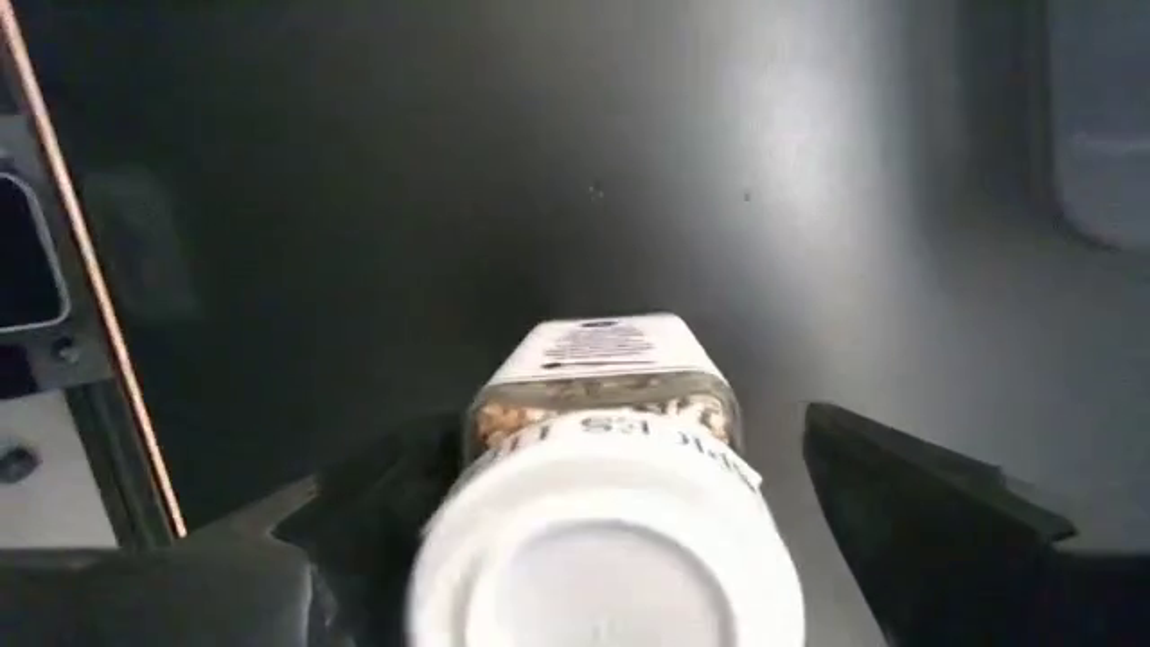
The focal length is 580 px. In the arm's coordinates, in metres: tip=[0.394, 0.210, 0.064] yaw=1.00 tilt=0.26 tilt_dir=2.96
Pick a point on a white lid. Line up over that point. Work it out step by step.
White lid: at (602, 540)
Spot straight below the gripper: (640, 425)
Offset right in the image ≈ -0.004 m
Offset up in the image ≈ 0.002 m
Image right, in the arm's axes = (cos(yaw), sin(yaw)) = (cos(1.00), sin(1.00)) = (0.540, 0.841)
Image up, in the arm's axes = (-sin(yaw), cos(yaw)) = (-0.841, 0.540)
Move = offset right * image right + offset up * image up = -0.004 * (0.540, 0.841) + 0.002 * (-0.841, 0.540) = (-0.004, -0.002) m
New position = tip + move = (0.394, 0.210) + (-0.004, -0.002) = (0.390, 0.208) m
Length of the move = sqrt((-0.004)^2 + (-0.002)^2) = 0.004 m
Lined up before moving (within 0.02 m)? 0.004 < 0.02, so yes
